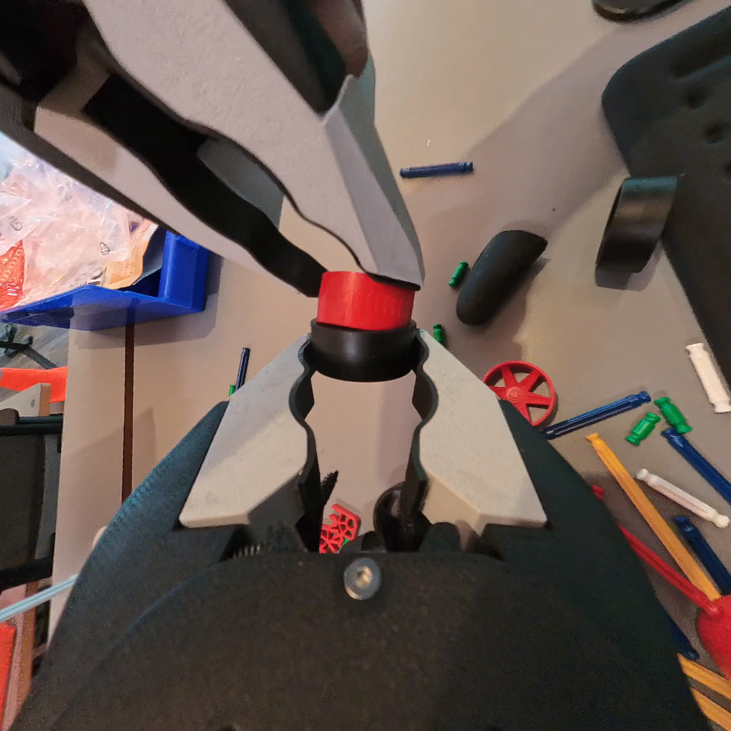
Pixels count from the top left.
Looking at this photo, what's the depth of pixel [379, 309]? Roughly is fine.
Approximately 11 cm.
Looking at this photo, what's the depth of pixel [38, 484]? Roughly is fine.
Approximately 102 cm.
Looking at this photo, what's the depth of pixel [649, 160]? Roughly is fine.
Approximately 16 cm.
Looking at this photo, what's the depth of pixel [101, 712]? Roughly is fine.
Approximately 4 cm.
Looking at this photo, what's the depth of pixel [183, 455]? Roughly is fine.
Approximately 7 cm.
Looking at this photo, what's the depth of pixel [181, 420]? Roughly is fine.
Approximately 32 cm.
